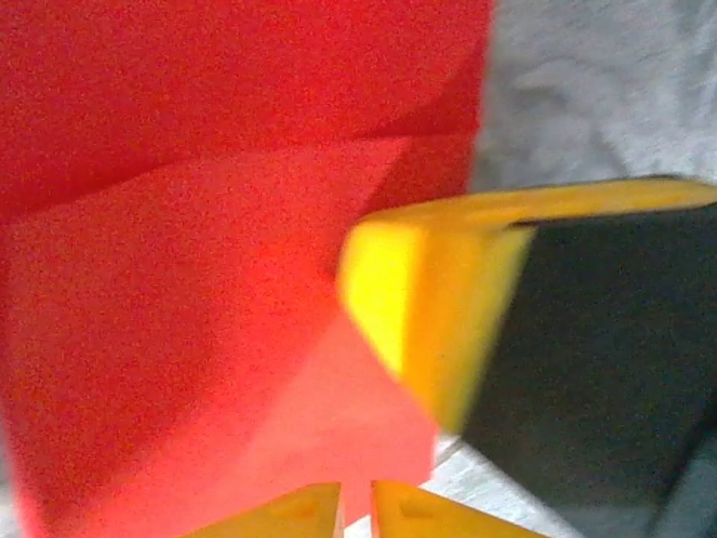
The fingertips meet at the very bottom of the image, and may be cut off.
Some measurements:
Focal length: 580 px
1. Which direction, left or right, aligns the end effector with the red sheet near (83, 64)?
Left
2. Vertical misalignment, gripper frame, to the red sheet near (83, 64): how much and which way?
66 millimeters up
